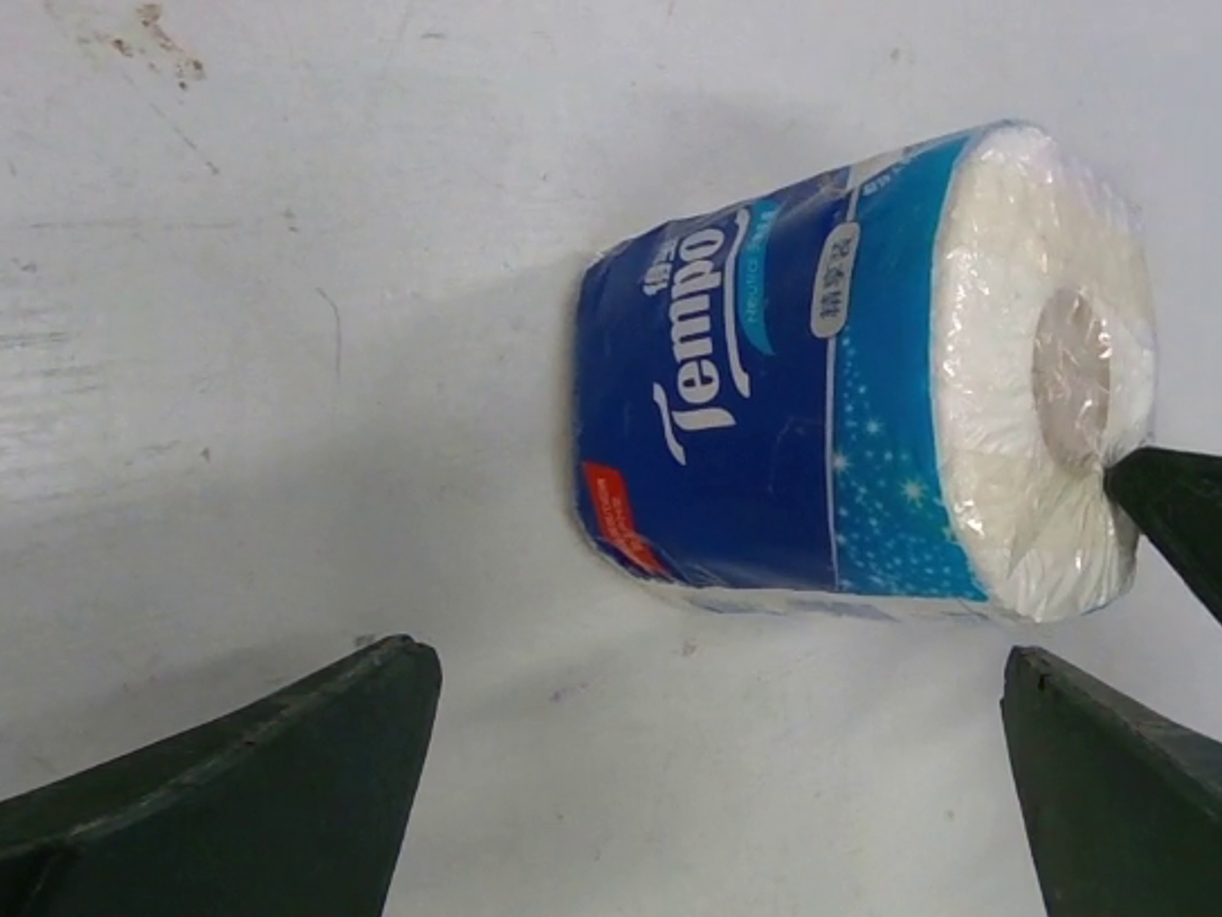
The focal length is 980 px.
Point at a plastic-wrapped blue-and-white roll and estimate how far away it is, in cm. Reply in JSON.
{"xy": [868, 342], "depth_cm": 17.7}
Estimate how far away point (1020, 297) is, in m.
0.18
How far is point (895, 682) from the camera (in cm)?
34.5
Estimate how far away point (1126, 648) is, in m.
0.46
